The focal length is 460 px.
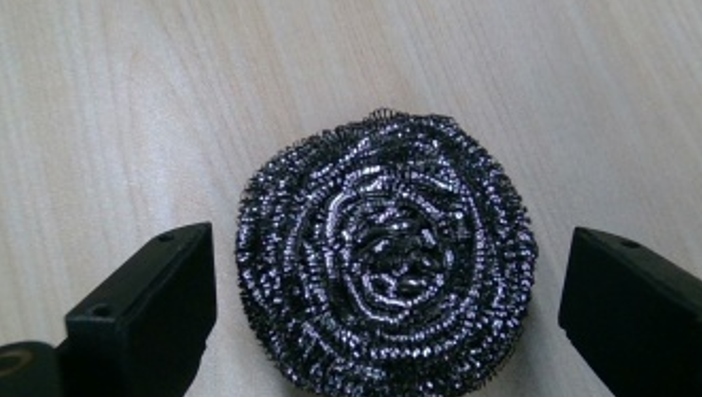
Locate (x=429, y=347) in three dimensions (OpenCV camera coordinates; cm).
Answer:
(1.4, 2.6, 8.0)

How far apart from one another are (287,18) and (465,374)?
0.335ft

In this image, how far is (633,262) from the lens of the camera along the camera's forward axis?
0.075 m

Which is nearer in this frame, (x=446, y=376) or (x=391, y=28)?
(x=446, y=376)

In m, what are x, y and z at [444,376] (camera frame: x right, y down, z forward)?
(0.017, 0.032, 0.082)

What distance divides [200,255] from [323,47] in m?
0.071

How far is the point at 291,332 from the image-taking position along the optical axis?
8.1cm

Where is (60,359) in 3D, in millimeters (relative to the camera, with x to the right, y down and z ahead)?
(-39, 21, 59)

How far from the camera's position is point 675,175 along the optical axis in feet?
0.391

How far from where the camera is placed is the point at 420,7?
12.9cm

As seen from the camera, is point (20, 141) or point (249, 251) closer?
point (249, 251)

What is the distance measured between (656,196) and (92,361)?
0.129m

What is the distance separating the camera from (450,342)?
8.0cm

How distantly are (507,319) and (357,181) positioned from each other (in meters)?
0.037

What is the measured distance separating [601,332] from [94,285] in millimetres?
119

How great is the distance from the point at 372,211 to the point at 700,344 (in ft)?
0.166

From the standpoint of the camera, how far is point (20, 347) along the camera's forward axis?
2.36 inches

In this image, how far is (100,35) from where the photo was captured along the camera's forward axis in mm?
131

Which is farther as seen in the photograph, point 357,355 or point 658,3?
point 658,3

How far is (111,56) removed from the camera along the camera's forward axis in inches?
5.11

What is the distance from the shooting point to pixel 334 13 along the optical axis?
5.09 inches
